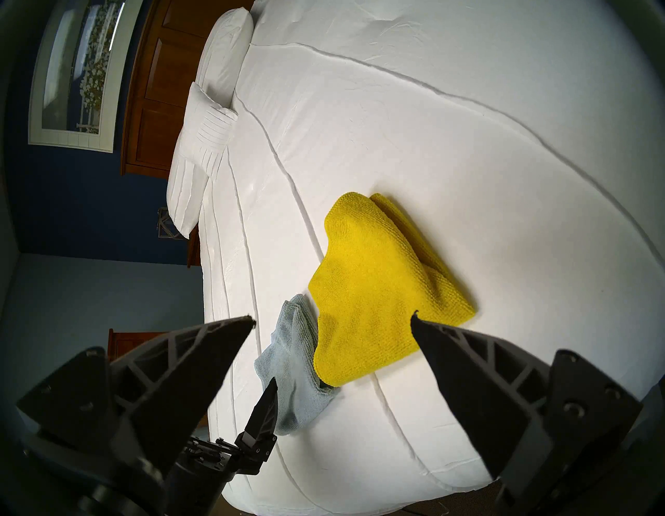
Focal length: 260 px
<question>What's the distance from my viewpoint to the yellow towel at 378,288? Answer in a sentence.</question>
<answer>The camera is separated from the yellow towel at 378,288 by 0.21 metres.</answer>
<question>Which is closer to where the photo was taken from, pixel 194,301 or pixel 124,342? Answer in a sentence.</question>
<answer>For pixel 194,301 versus pixel 124,342, closer to the camera is pixel 124,342.</answer>
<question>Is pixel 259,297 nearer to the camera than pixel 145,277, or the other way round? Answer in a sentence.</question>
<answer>From the camera's viewpoint, the closer of pixel 145,277 and pixel 259,297 is pixel 259,297.</answer>
